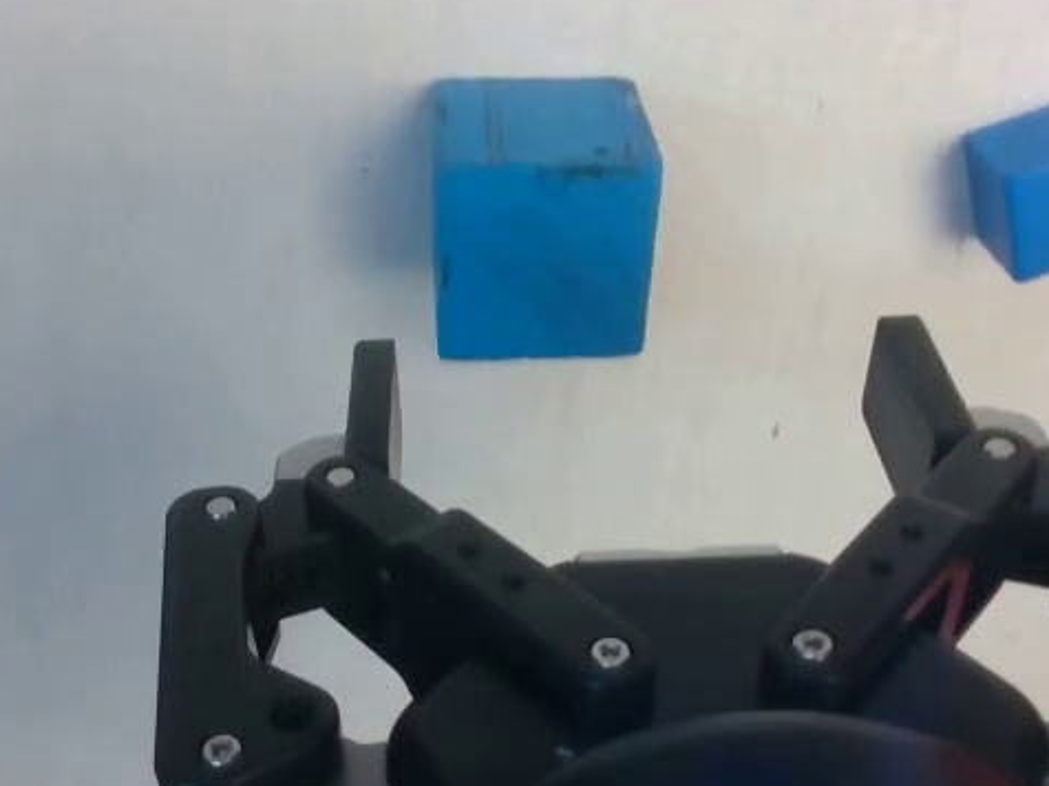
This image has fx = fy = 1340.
Question: At what distance from the camera does the small blue block at (1045, 190) appear? Round it.
Answer: around 0.33 m

Question: To grasp the large blue block at (542, 215), what opening width is needed? Round it.
Answer: around 0.05 m

Question: What is the depth value of the large blue block at (542, 215)? Round it.
Answer: around 0.30 m

